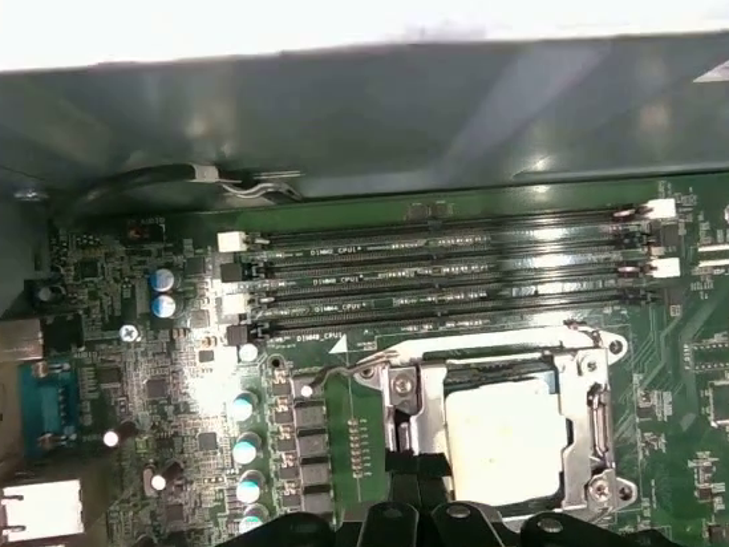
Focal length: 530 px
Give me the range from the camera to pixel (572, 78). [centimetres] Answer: approx. 8.6cm
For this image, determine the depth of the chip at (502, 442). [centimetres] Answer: approx. 18.7cm
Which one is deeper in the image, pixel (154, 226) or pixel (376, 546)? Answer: pixel (154, 226)
